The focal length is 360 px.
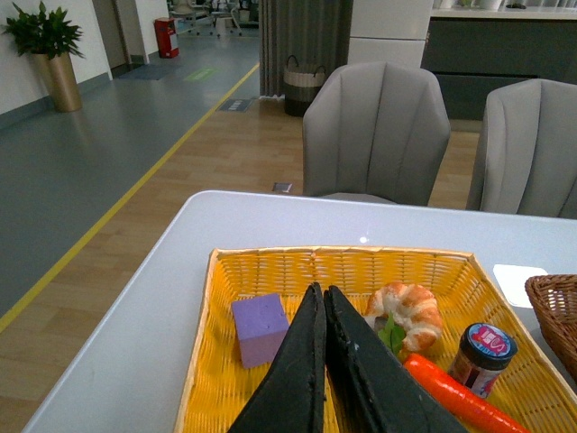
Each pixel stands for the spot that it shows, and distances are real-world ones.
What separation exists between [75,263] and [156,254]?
1328 millimetres

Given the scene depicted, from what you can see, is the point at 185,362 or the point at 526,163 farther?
the point at 526,163

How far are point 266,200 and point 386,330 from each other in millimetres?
455

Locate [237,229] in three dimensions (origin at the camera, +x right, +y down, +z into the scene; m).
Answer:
(-0.099, 0.017, 0.707)

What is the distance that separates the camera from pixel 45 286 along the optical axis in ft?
5.172

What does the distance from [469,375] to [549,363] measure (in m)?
0.085

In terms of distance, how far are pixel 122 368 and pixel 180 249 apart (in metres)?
0.245

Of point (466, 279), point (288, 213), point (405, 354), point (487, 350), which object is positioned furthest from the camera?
point (288, 213)

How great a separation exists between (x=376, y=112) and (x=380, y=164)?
5.78 inches

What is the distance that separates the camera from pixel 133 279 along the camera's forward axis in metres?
0.583

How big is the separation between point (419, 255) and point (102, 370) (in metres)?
0.453

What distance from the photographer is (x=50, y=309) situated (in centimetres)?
146.5

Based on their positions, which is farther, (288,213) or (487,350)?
(288,213)

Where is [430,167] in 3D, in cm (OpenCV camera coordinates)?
(38.8, -14.6, 97.6)

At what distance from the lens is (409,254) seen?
0.524 m

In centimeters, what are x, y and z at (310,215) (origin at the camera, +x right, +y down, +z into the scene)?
(4.7, -1.2, 75.5)

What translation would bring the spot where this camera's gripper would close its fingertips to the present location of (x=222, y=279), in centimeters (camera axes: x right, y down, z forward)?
(-9.9, 5.8, 39.0)

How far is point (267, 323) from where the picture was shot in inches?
16.26

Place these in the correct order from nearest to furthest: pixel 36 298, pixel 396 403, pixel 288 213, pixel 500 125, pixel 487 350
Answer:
pixel 396 403 < pixel 487 350 < pixel 288 213 < pixel 500 125 < pixel 36 298

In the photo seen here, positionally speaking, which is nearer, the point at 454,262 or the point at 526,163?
the point at 454,262

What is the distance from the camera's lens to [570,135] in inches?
35.65

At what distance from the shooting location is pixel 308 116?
0.990m

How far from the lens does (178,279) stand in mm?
585

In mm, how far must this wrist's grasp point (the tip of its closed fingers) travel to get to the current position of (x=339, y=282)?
440

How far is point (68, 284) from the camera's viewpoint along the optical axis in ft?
5.211

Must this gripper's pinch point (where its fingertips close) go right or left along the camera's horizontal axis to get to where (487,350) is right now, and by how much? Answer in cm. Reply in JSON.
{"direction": "right", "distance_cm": 19.5}

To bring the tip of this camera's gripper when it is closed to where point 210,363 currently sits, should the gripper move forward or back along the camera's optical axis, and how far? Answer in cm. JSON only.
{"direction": "forward", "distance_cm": 30.3}
